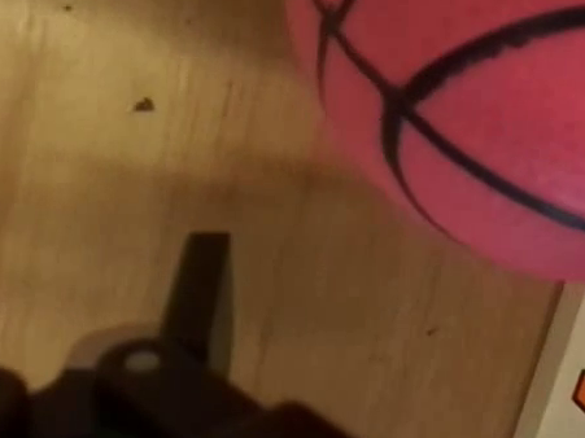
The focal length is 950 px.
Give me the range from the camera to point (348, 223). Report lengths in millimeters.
237

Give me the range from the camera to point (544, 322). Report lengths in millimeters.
254

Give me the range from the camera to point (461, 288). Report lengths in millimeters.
247

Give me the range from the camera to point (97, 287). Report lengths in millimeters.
232

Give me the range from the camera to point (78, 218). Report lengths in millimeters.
226

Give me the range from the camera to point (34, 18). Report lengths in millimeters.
210

